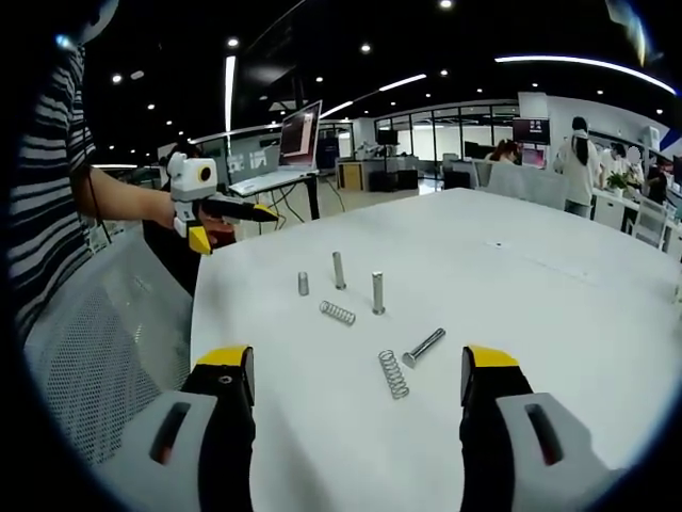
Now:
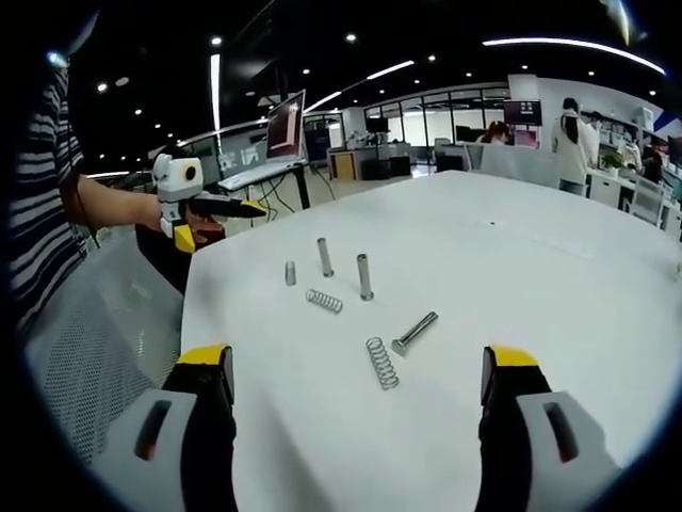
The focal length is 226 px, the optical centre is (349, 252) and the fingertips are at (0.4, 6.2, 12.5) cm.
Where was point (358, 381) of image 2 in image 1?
[370, 390]
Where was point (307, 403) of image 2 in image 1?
[318, 410]
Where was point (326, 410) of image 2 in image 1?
[338, 416]
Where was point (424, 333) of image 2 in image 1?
[433, 348]
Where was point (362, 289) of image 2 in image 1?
[375, 304]
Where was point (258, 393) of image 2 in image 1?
[269, 397]
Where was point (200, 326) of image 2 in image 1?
[210, 330]
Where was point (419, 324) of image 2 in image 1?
[428, 339]
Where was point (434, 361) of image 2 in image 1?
[441, 374]
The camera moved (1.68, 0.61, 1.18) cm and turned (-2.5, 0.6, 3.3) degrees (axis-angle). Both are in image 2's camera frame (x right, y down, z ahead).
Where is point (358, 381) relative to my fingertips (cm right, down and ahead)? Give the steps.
In image 1: (370, 390)
Lens distortion: too large to triangulate
Depth ≈ 17.5 cm
Right of the camera ≈ 0.8 cm
Down from the camera ≈ 11.2 cm
From the fingertips = (right, down, depth) - fingertips = (0.8, 11.2, 17.5) - (0.4, 6.2, 12.5) = (0.4, 5.0, 5.0) cm
Would the fingertips close on that exact spot? no
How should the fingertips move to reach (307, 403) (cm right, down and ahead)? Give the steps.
In image 1: (318, 410)
Lens distortion: too large to triangulate
Depth ≈ 15.9 cm
Right of the camera ≈ -3.6 cm
Down from the camera ≈ 12.8 cm
From the fingertips = (right, down, depth) - fingertips = (-3.6, 12.8, 15.9) - (0.4, 6.2, 12.5) = (-4.0, 6.6, 3.4) cm
Would the fingertips close on that exact spot? no
